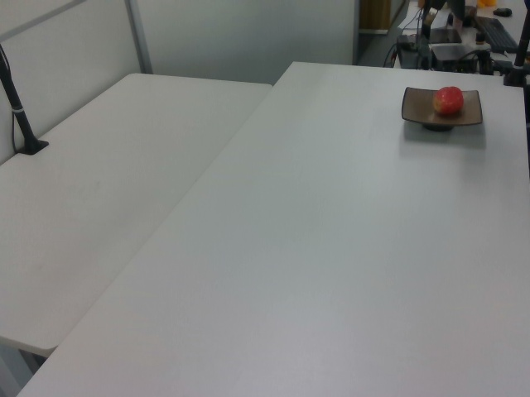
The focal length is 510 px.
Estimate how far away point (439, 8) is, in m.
1.130
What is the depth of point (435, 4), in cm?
111.4
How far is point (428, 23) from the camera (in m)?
1.151
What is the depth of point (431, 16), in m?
1.142
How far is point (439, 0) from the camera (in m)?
1.140
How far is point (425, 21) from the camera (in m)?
1.151
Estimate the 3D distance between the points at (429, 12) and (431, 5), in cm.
1.8
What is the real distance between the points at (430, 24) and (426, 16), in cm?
1.8
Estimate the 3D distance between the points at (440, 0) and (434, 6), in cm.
3.5
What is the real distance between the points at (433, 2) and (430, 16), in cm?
3.6
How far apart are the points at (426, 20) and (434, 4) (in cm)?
4.2
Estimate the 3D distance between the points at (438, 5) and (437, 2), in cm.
0.6
